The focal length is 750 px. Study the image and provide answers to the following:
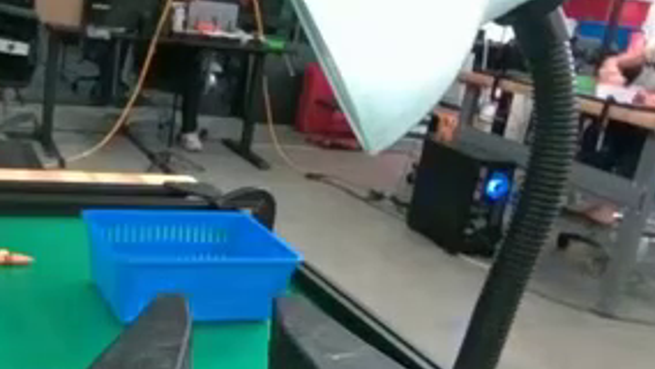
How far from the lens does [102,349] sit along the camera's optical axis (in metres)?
0.493

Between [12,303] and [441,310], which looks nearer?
[12,303]

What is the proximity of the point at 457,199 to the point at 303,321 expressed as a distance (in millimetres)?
3769

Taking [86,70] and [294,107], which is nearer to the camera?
[86,70]

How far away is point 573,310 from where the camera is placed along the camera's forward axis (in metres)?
3.420

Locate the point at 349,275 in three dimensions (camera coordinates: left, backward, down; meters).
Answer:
(-0.078, -3.209, 0.379)

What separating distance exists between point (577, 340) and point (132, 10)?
2728 mm

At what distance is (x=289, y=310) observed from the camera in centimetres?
10.0

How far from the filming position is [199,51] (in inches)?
182.52

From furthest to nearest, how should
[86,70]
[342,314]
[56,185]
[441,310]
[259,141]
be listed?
[259,141], [86,70], [441,310], [56,185], [342,314]

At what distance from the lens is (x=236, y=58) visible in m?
5.077

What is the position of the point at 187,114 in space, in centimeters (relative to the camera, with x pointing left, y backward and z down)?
(88.6, -470.0, -44.8)

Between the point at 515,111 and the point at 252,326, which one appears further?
the point at 515,111

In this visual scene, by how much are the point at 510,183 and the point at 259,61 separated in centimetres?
197.0

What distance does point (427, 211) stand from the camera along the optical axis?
396.4 centimetres

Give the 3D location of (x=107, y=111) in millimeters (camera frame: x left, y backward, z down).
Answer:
(1360, -4507, -456)

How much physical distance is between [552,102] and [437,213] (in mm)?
3551

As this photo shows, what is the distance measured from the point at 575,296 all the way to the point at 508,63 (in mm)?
1335

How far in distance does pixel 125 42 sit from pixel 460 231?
215.9cm

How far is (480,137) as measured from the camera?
417.1 cm

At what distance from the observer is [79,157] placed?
12.329ft

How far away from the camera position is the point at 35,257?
0.620 meters

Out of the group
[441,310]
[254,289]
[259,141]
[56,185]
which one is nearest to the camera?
[254,289]
